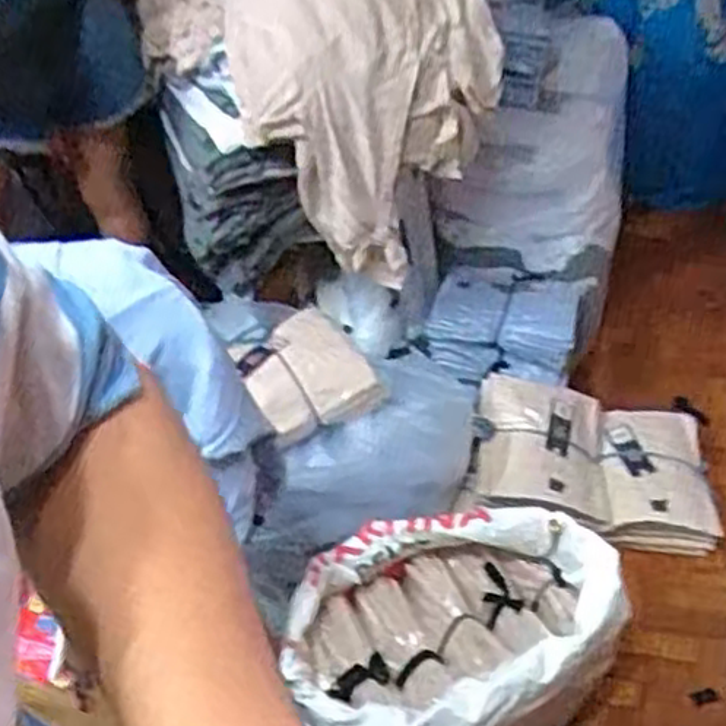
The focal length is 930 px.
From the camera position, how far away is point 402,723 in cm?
113.0

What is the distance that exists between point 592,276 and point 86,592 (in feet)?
4.75

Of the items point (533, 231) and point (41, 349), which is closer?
point (41, 349)

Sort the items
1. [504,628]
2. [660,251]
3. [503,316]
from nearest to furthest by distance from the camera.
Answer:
[504,628]
[503,316]
[660,251]

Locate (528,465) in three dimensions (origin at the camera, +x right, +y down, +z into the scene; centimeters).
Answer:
(27.1, 16.9, 155.0)

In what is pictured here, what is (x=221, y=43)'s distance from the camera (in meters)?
1.34

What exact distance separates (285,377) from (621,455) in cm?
59.8

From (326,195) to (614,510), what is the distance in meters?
0.68

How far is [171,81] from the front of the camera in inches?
58.40

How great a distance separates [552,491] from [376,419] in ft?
1.03

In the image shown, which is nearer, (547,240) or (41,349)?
(41,349)

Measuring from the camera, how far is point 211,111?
1.37 metres

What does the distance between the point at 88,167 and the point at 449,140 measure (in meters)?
0.63

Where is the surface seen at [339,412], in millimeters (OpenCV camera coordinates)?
(-38, 79, 1476)

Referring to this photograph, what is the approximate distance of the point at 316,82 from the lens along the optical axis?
1268mm

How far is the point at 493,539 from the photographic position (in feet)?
4.37

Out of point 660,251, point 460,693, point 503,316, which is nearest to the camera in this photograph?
point 460,693

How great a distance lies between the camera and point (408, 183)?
1536 mm

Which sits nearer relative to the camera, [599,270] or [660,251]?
[599,270]

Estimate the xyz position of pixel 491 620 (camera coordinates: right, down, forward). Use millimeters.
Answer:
(176, 354, 1290)

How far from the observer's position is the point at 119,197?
5.276 feet

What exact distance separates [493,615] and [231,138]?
2.534ft

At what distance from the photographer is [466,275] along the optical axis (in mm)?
1815
